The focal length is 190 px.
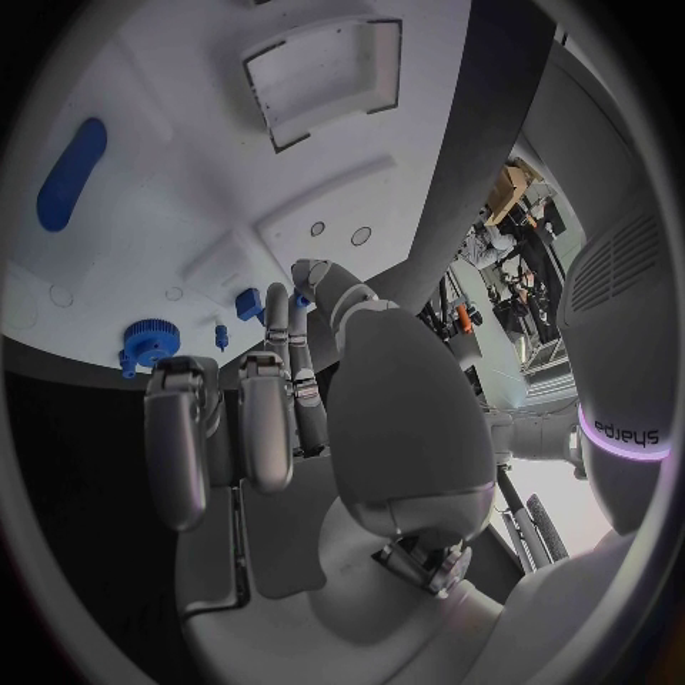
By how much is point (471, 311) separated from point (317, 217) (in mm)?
1692

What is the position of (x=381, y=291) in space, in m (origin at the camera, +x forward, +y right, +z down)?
(0.352, 0.083, -0.076)

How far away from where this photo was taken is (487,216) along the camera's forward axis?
159.5 centimetres

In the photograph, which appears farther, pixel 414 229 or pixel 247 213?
pixel 414 229

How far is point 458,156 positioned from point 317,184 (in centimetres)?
15.2

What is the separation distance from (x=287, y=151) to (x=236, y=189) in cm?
3.5

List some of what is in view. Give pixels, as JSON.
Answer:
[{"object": "gear", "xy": [146, 344]}]

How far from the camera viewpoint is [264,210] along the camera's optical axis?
0.374ft

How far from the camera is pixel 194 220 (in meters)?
0.091

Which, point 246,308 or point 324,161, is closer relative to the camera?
point 324,161

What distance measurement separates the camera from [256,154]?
0.265ft

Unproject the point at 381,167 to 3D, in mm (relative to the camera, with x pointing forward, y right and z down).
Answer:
(118, 33, -104)

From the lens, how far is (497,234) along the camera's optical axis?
171.5 cm

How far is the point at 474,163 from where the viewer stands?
148 millimetres

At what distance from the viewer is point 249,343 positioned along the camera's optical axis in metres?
0.265

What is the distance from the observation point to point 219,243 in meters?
0.114

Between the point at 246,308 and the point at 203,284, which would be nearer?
the point at 203,284

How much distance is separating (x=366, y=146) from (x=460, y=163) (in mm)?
128
